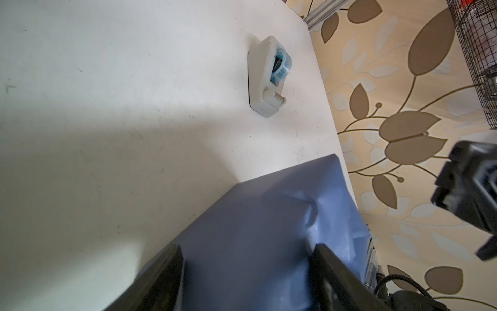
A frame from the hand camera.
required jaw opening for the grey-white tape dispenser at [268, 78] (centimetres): 6.4
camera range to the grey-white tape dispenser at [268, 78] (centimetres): 27.9
